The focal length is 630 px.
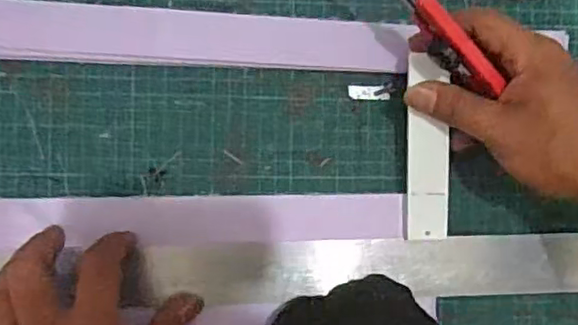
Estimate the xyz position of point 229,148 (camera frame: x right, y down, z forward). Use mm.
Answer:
(-38, -9, 406)

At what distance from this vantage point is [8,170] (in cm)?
39.3

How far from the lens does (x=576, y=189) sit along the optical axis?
1.069 feet

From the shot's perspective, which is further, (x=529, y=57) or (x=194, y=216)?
(x=194, y=216)

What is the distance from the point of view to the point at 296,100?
1.335 feet

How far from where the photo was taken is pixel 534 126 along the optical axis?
1.091 ft

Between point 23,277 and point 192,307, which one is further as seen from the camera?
point 192,307

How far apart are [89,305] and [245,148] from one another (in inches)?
5.29

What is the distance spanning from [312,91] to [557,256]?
0.193 meters

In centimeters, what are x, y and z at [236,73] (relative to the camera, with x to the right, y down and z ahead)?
(-3.3, -5.7, 40.5)

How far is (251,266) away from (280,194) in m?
0.050

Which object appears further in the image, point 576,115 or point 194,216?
point 194,216

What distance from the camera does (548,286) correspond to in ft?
1.339

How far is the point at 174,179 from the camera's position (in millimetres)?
403

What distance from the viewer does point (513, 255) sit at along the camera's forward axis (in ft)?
1.334

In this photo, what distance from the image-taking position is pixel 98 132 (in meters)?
0.400

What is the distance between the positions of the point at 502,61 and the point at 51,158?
0.275 meters

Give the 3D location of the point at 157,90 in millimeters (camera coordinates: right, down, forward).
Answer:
(-83, -45, 402)

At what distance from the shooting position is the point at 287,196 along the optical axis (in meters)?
0.407

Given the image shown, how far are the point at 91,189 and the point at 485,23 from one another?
25.5cm
